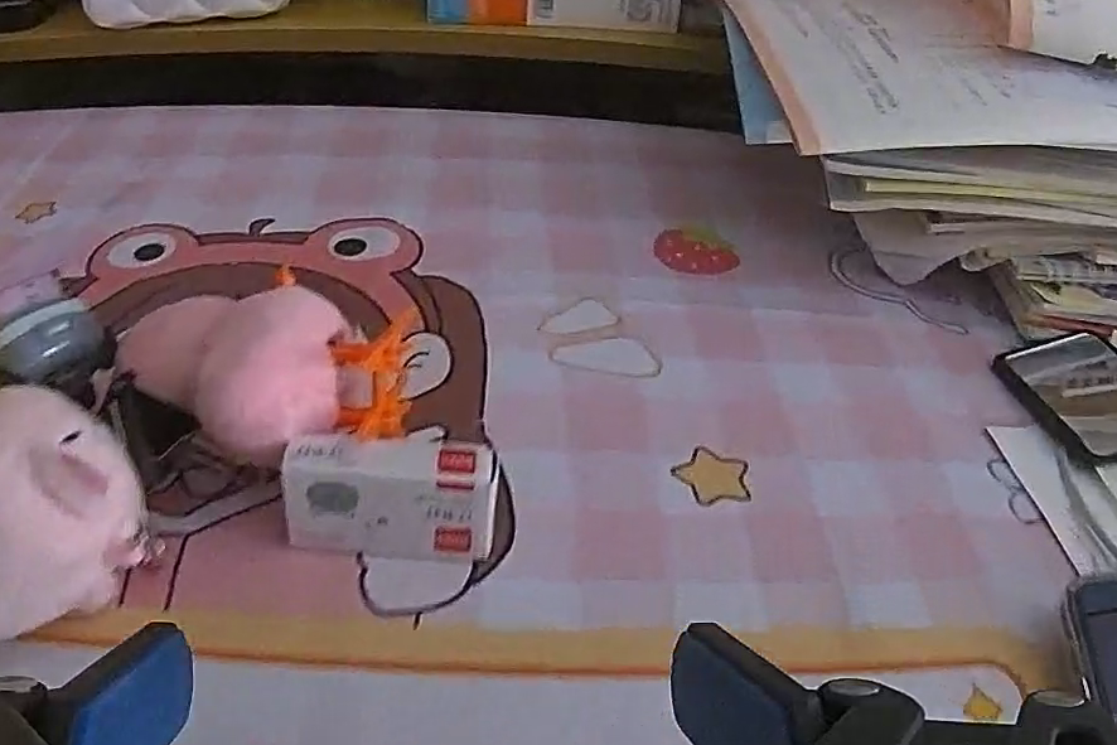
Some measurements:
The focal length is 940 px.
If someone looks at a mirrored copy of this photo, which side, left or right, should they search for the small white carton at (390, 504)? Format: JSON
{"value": "right"}

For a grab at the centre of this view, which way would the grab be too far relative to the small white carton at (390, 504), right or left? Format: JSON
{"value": "right"}

